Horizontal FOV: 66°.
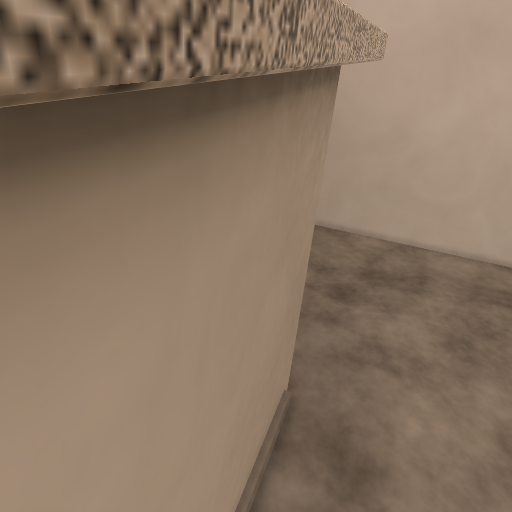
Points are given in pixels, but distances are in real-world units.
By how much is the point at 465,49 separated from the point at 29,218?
2045mm

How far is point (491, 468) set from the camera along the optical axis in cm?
101.8

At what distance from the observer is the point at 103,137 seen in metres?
0.197

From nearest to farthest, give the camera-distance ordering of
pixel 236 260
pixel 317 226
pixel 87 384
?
pixel 87 384 < pixel 236 260 < pixel 317 226

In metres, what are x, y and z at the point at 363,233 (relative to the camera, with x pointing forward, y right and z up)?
(2.230, 0.606, 0.127)

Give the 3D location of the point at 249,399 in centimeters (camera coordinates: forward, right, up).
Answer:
(68.8, -1.1, -25.0)

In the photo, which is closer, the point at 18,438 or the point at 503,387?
the point at 18,438

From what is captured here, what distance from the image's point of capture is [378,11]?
1766mm

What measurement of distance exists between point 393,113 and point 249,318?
1.710 metres

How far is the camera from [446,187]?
1.977 metres

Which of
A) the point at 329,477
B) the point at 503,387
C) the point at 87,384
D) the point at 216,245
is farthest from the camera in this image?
the point at 503,387

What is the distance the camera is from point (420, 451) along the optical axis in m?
1.045

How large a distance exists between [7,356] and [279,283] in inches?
21.45

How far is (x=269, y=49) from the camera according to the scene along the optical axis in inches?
7.41

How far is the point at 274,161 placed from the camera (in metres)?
0.489

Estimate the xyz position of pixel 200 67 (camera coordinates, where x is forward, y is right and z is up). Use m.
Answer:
(0.132, -0.019, 0.063)

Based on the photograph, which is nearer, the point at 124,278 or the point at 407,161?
the point at 124,278

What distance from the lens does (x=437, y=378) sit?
128.7 cm

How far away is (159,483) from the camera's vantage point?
0.379 metres

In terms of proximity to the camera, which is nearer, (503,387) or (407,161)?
(503,387)

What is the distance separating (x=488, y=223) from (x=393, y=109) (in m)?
0.743

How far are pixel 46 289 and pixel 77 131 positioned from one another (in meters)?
0.074

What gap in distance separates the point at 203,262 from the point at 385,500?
0.875m
